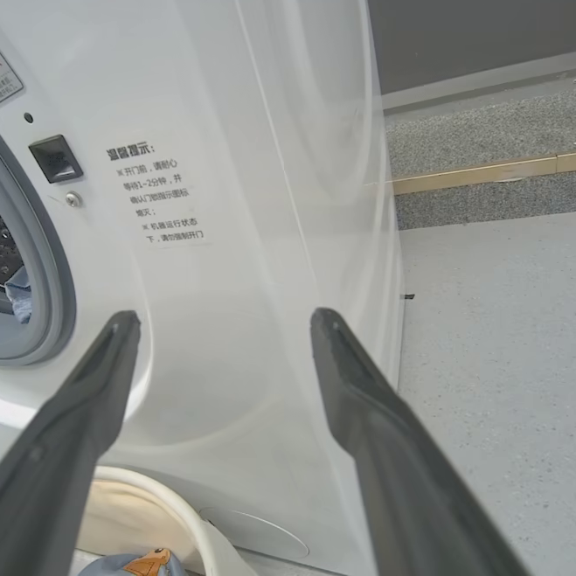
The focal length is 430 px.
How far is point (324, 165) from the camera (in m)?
0.280
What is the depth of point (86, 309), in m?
0.296
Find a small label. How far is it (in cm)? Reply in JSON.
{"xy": [152, 179], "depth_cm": 18.0}
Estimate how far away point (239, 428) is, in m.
0.281
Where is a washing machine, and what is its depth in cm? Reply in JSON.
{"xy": [74, 120], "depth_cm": 17.3}
